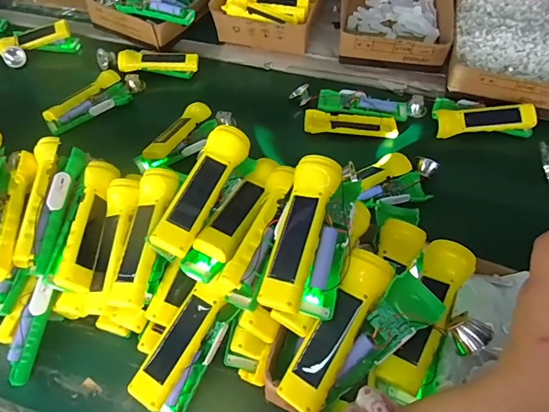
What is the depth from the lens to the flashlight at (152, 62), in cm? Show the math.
Edge pixels: (116, 61), (198, 66)
Actual size across the line of sight ~ 17.5 cm
Size in the image = sqrt((198 - 116)**2 + (66 - 61)**2) = 82 px
Focal length ~ 390 px
Depth = focal length * actual size / size in the image = 390 * 17.5 / 82 = 83.2 cm
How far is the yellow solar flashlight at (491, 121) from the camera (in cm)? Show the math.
Edge pixels: (437, 125), (537, 114)
Actual size across the line of sight ~ 18.0 cm
Size in the image = sqrt((537 - 437)**2 + (125 - 114)**2) = 101 px
Depth = focal length * actual size / size in the image = 390 * 18.0 / 101 = 69.5 cm
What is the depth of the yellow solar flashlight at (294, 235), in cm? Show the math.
Edge pixels: (324, 156), (274, 310)
Actual size across the line of sight ~ 16.7 cm
Size in the image = sqrt((324 - 274)**2 + (310 - 156)**2) = 162 px
Depth = focal length * actual size / size in the image = 390 * 16.7 / 162 = 40.2 cm
